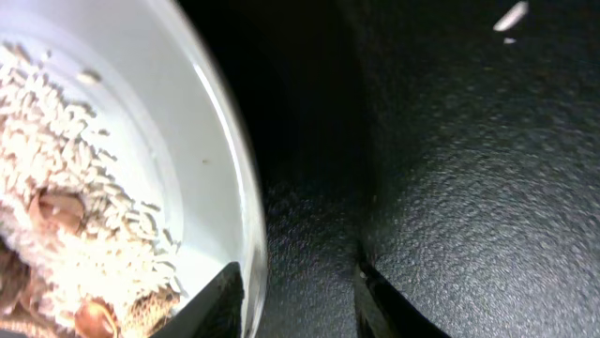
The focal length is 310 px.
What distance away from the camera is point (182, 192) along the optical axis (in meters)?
0.094

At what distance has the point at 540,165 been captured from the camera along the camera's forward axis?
0.074 metres

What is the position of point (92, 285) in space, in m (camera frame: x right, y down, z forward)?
(-0.076, 0.042, 0.110)

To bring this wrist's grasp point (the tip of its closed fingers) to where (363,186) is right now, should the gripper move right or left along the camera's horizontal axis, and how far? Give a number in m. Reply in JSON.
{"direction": "right", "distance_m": 0.019}

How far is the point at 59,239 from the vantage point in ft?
0.347

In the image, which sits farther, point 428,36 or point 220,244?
point 220,244

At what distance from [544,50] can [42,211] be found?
15.2 cm

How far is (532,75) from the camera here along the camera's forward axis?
68 mm

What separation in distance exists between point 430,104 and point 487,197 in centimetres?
2.9

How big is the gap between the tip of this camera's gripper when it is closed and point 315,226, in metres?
0.017

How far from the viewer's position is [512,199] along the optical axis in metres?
0.078

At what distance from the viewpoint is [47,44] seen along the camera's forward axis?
88mm

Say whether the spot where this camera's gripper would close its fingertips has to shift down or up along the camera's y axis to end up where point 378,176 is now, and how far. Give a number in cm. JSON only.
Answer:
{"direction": "up", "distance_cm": 3.2}

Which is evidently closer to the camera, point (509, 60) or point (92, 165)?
point (509, 60)

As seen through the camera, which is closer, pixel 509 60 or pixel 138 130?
pixel 509 60

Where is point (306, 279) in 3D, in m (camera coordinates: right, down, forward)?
(0.002, 0.037, 0.102)

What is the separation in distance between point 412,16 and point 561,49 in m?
0.032

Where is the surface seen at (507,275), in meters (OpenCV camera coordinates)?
(0.058, 0.030, 0.085)

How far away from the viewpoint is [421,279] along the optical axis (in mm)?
92

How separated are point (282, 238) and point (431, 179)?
4.8cm

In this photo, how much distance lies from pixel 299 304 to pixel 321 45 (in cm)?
8.5

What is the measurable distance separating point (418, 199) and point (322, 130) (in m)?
0.033

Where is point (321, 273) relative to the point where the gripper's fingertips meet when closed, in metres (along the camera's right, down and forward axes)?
(0.008, 0.000, 0.005)

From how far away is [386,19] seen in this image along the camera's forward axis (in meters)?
0.071

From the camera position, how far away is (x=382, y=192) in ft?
0.282
